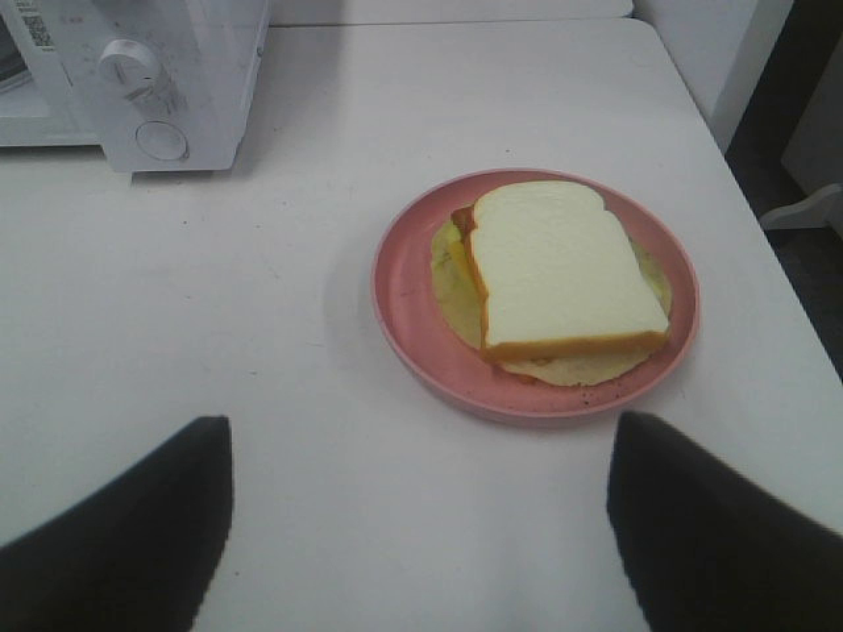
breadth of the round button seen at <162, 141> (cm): 3.6
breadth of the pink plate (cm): 20.7
